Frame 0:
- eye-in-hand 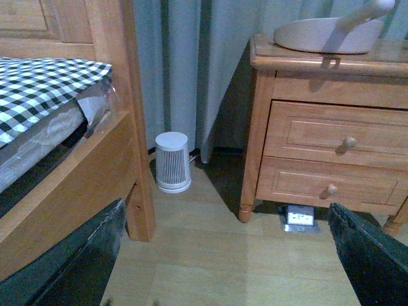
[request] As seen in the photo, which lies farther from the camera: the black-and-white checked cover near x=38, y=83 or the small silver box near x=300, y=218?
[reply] the small silver box
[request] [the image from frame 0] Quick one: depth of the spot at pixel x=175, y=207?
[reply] approximately 857 mm
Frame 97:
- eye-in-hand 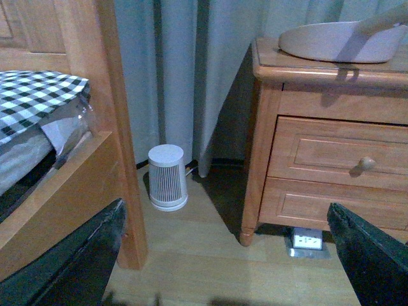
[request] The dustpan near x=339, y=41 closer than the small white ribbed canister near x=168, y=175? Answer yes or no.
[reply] yes
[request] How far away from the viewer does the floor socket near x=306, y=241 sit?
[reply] approximately 679 mm
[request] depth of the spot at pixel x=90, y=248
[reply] approximately 77 mm
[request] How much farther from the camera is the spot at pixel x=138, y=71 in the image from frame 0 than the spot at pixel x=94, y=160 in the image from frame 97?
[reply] 144 mm
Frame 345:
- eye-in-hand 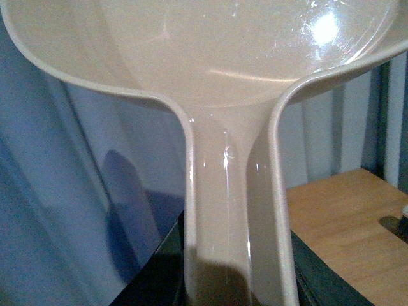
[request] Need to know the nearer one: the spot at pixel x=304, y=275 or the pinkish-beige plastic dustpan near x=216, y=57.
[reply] the spot at pixel x=304, y=275
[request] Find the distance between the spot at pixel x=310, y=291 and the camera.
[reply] approximately 61 mm
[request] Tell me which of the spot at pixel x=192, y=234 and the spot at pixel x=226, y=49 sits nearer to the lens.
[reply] the spot at pixel x=192, y=234
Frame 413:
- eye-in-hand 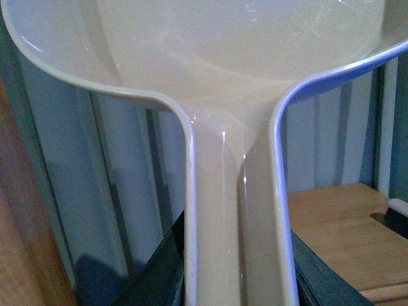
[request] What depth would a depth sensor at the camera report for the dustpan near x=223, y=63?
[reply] approximately 161 mm
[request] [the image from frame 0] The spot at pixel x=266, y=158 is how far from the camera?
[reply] approximately 640 mm
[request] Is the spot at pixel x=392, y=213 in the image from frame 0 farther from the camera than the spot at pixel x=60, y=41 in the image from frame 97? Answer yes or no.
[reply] yes
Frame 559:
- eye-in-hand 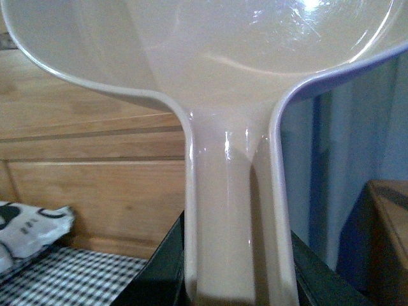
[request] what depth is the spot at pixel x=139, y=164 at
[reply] approximately 588 mm
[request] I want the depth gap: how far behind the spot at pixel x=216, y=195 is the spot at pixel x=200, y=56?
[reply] approximately 77 mm
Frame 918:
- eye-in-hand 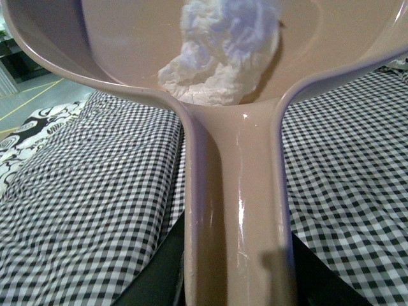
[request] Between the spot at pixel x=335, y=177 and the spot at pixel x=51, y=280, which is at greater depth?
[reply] the spot at pixel x=335, y=177
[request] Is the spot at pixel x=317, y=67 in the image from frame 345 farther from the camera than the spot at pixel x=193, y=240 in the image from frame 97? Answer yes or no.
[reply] no
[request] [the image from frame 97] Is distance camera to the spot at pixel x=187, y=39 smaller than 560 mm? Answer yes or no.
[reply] no
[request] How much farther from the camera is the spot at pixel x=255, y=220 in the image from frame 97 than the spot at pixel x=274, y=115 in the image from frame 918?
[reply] 560 mm
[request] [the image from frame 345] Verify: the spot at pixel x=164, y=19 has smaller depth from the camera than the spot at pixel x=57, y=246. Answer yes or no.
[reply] yes
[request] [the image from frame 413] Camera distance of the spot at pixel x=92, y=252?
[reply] approximately 742 mm
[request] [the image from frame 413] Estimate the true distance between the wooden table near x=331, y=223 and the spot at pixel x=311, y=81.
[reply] approximately 666 mm
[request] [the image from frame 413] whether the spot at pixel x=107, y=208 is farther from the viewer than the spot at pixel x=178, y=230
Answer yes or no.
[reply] yes
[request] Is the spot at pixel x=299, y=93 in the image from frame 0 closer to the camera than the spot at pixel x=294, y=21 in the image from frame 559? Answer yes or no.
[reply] no
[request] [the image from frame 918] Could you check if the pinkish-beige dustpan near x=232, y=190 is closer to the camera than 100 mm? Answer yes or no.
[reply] yes
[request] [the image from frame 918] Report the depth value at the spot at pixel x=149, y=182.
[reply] approximately 588 mm
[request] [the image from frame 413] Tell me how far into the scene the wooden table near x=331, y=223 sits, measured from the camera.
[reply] approximately 642 mm
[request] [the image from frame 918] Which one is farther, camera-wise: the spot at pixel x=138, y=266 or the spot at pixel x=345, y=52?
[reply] the spot at pixel x=138, y=266
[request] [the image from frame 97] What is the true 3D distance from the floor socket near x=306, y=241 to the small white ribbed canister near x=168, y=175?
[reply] approximately 438 mm
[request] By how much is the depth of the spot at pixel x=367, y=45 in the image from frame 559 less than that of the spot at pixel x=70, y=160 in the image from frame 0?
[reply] 197 mm
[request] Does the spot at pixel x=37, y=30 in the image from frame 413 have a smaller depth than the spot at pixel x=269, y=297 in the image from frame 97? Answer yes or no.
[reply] yes
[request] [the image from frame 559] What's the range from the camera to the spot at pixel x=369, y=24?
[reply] approximately 144 mm
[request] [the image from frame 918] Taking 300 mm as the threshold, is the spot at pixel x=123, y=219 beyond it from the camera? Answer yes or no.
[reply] yes
